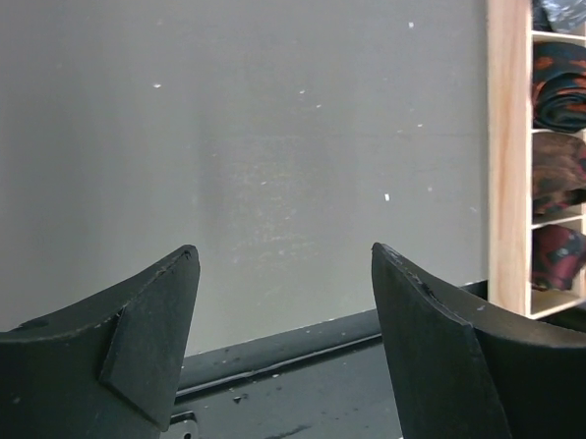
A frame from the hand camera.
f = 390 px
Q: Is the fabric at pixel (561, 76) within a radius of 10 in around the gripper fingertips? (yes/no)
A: No
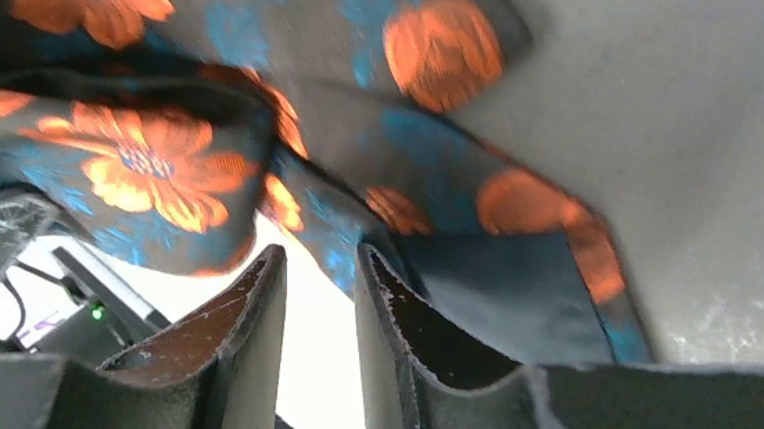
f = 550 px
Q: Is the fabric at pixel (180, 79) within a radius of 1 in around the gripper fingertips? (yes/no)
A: No
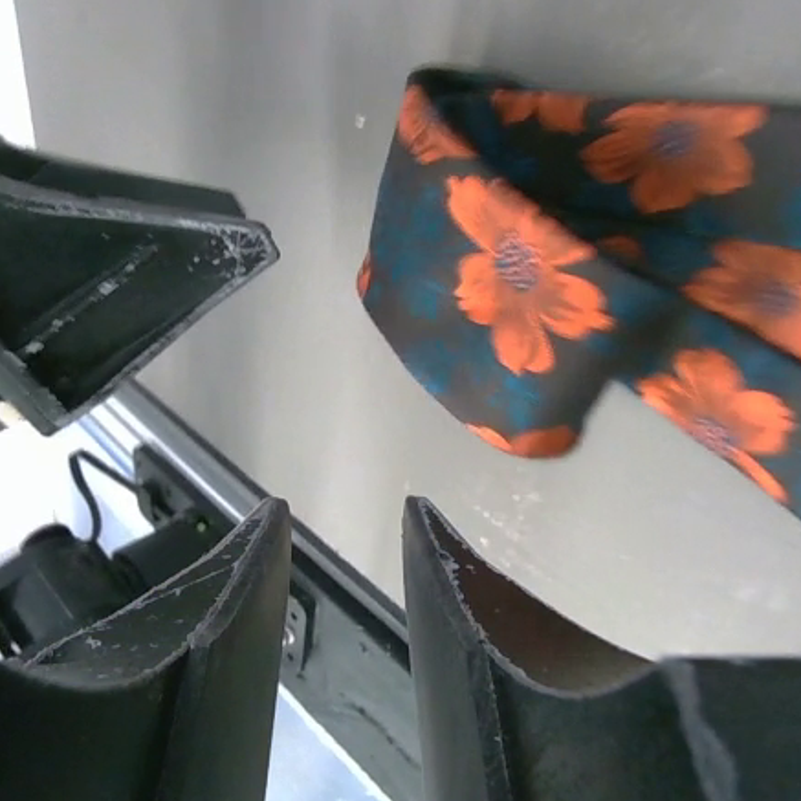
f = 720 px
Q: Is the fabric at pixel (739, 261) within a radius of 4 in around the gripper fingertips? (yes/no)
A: No
